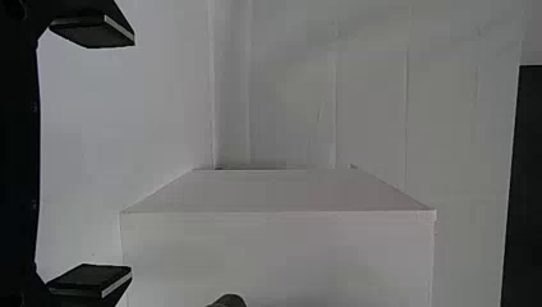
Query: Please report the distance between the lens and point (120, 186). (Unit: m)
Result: 0.361 meters
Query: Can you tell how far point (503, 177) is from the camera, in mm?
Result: 927 millimeters
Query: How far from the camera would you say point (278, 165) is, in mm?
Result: 940 millimeters
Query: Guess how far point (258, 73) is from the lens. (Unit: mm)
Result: 907 millimeters
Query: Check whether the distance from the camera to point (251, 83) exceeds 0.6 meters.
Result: Yes
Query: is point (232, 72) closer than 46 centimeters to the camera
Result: No
